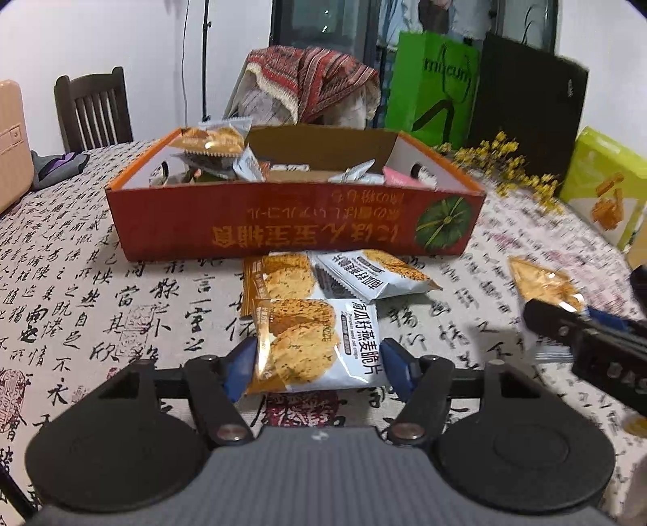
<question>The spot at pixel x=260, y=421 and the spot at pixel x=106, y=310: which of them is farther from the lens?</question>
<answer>spot at pixel x=106, y=310</answer>
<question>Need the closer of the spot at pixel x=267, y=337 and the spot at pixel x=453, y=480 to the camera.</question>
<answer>spot at pixel x=453, y=480</answer>
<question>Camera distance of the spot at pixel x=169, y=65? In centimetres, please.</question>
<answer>128.5</answer>
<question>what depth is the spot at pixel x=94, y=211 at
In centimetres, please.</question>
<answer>30.4</answer>
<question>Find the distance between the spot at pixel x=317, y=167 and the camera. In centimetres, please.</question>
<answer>43.1</answer>
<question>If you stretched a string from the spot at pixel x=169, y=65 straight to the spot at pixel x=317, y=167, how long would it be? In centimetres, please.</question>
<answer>159.1</answer>
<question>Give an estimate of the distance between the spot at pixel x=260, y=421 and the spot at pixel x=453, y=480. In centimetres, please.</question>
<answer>12.1</answer>
